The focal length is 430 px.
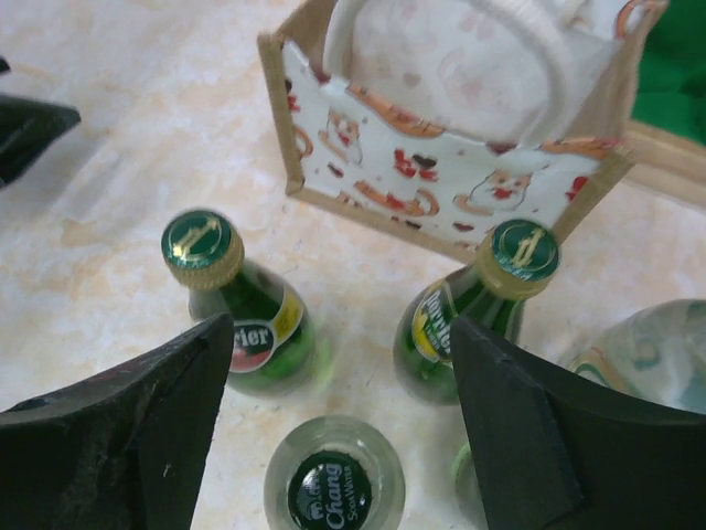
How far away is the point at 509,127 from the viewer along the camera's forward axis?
383 millimetres

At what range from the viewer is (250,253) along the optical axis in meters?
0.358

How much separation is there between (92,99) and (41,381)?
27.9 centimetres

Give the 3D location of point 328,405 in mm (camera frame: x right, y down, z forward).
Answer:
(-17, 97, 307)

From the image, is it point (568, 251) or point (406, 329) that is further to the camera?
point (568, 251)

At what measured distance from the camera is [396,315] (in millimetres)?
336

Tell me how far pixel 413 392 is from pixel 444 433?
0.131ft

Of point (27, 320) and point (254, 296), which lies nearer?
point (254, 296)

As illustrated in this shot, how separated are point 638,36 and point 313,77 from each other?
19.4cm

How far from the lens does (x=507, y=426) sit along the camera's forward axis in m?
0.097

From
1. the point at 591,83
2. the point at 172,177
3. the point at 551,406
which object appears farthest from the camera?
the point at 172,177

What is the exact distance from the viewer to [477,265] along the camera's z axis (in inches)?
6.41

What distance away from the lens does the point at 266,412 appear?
0.304 meters

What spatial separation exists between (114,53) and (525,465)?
54.2 cm

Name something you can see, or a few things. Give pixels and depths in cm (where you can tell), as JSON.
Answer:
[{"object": "clear Chang bottle", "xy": [334, 494]}, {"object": "counter", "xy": [120, 166], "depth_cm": 39.3}, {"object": "canvas bag", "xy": [441, 177], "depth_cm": 26.8}]

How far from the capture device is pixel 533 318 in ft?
1.100

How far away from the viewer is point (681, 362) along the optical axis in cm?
20.5

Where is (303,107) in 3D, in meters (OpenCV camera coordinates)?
(-0.031, -0.102, 0.274)
